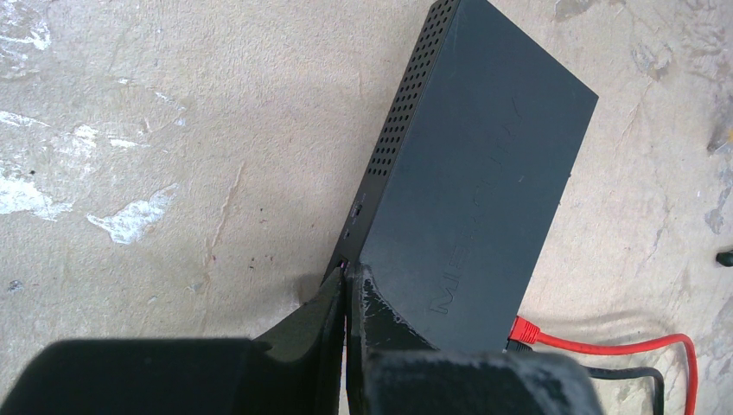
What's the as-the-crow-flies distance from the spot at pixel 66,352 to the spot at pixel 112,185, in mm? About 120 mm apart.
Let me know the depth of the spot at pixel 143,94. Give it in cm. Depth: 13.1 cm.
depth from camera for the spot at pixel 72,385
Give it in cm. 3.1 cm from the camera.
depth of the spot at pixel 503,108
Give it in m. About 0.169 m.
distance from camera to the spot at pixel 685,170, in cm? Approximately 28.7 cm.
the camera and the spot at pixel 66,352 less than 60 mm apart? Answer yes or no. yes
